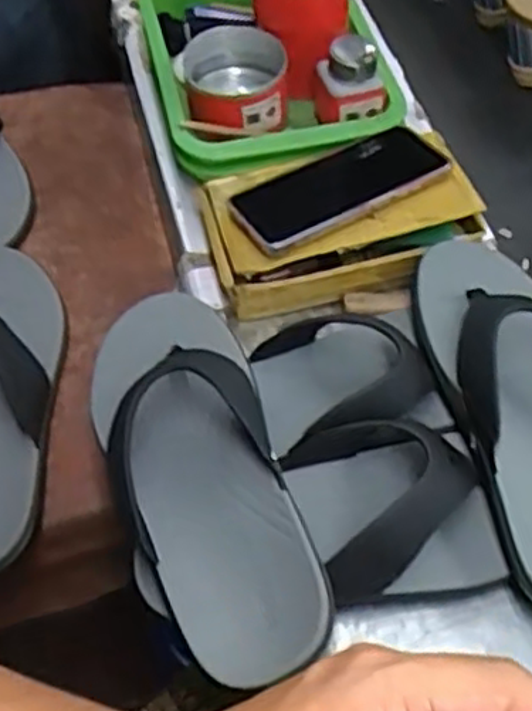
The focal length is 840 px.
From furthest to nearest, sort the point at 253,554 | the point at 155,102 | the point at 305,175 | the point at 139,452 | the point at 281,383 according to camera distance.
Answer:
the point at 155,102
the point at 305,175
the point at 281,383
the point at 139,452
the point at 253,554

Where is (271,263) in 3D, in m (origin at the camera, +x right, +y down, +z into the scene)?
(0.005, -0.067, 0.618)

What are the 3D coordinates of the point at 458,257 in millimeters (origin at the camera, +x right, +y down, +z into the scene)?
(144, -73, 613)

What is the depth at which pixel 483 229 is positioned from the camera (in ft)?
2.09

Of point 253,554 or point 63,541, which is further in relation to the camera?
point 63,541

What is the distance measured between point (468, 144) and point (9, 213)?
46.1 cm

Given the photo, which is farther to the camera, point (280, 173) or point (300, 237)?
point (280, 173)

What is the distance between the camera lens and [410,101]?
77.7 centimetres

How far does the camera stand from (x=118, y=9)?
0.90m

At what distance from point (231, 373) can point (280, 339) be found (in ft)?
0.30

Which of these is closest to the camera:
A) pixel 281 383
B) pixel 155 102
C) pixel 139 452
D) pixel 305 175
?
pixel 139 452

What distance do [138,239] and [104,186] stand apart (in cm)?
9.1

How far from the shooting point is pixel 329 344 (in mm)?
602

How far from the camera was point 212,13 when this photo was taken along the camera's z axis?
0.81 meters

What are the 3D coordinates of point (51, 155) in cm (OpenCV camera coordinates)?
(-20.5, -19.4, 84.8)

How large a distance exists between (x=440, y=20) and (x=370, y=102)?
11.60 inches

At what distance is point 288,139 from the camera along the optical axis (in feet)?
2.27

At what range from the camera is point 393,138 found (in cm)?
70.4

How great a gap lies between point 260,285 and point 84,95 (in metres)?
0.40

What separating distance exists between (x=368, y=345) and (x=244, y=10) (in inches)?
15.32

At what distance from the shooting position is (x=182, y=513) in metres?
0.49

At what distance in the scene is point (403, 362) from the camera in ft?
1.73

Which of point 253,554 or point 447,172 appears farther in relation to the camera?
point 447,172
